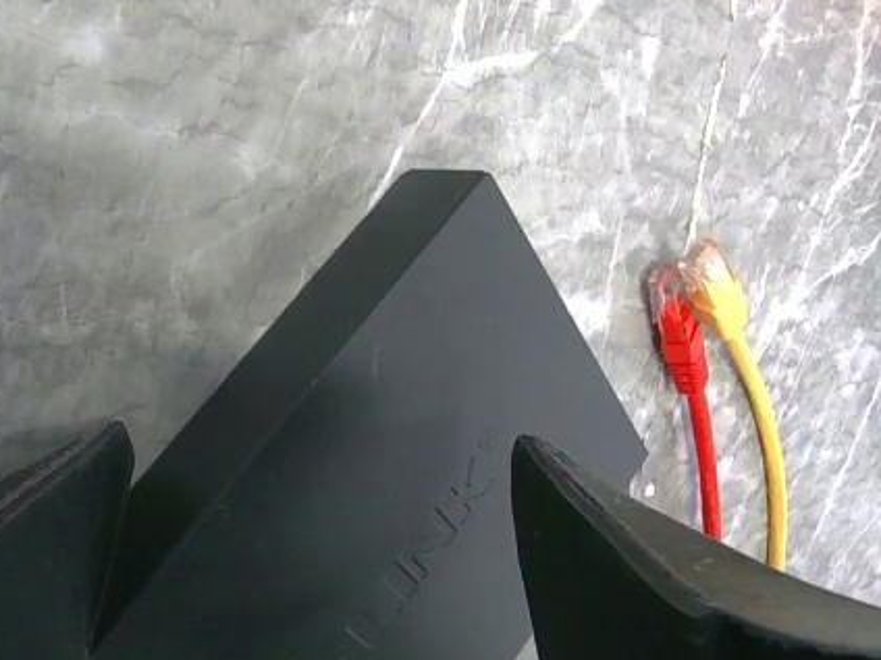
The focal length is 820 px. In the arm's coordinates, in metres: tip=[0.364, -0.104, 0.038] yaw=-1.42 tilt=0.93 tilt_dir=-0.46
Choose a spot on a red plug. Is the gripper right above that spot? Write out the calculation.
Red plug: at (672, 312)
Spot straight below the gripper: (316, 450)
Gap right in the image ≈ 0.143 m
Gap up in the image ≈ 0.015 m
Image right, in the arm's axes = (cos(yaw), sin(yaw)) = (cos(-1.42), sin(-1.42)) = (0.150, -0.989)
Image up, in the arm's axes = (-sin(yaw), cos(yaw)) = (0.989, 0.150)
Move = gap right × image right + gap up × image up = 0.143 × (0.150, -0.989) + 0.015 × (0.989, 0.150) = (0.036, -0.139) m
New position = tip + move = (0.364, -0.104) + (0.036, -0.139) = (0.400, -0.243) m
Distance to move = √(0.036² + (-0.139)²) = 0.144 m
Lined up (within 0.02 m)? 0.144 ≥ 0.02, so no
